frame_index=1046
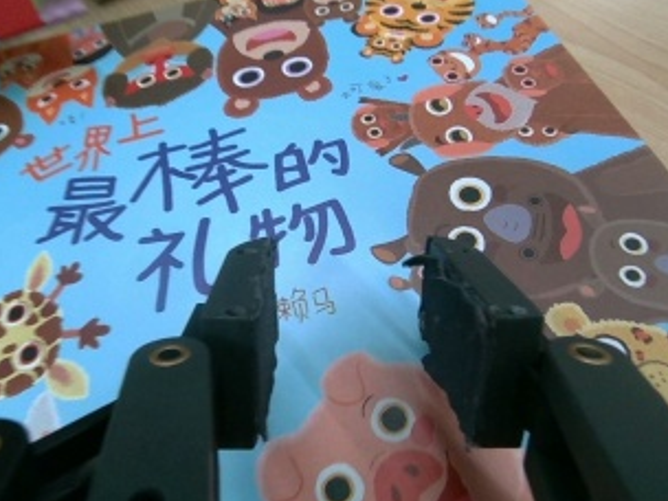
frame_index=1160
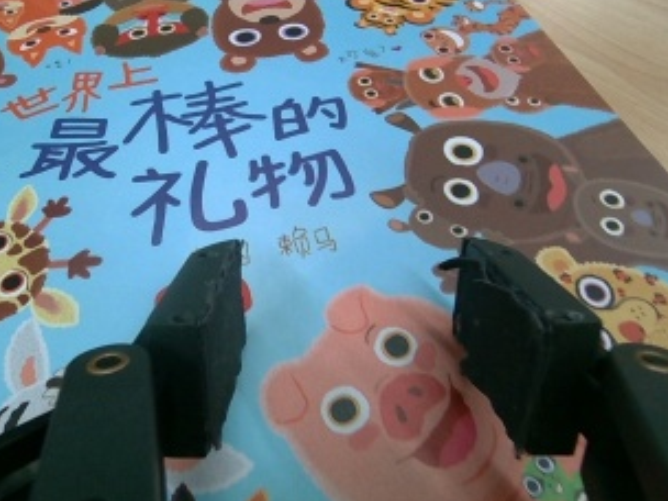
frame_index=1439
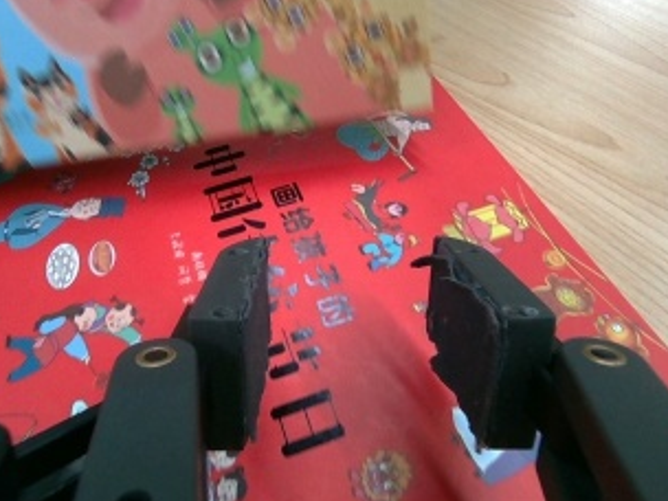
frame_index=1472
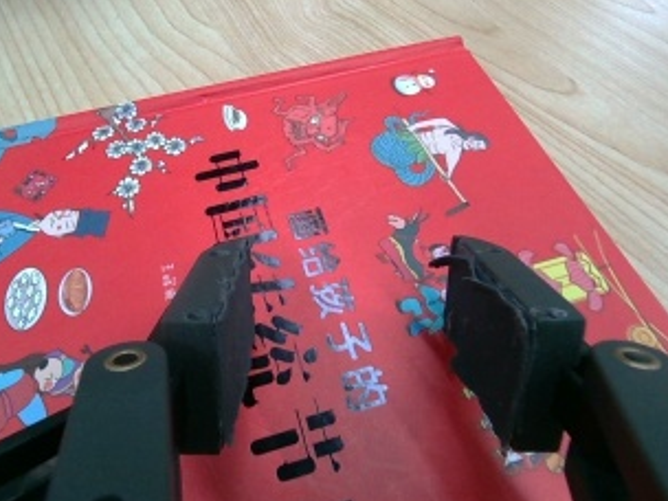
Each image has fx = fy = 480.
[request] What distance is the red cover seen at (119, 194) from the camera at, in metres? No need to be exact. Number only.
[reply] 0.13
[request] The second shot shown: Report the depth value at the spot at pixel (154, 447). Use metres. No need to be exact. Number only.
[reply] 0.05
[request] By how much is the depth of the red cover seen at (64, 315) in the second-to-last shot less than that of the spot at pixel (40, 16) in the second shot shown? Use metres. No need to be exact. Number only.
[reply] 0.06
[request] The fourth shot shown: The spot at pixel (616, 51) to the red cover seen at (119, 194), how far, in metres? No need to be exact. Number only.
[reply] 0.19
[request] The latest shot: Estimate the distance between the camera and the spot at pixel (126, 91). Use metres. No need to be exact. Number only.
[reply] 0.17
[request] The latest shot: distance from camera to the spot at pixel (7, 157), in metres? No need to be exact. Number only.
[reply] 0.14
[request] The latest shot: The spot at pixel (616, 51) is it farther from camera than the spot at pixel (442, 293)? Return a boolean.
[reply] True
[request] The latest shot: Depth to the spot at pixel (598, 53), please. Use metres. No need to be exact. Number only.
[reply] 0.18
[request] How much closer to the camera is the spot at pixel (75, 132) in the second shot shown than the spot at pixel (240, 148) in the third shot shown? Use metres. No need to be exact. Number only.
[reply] 0.02
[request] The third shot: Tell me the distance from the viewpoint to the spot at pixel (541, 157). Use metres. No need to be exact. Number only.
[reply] 0.18
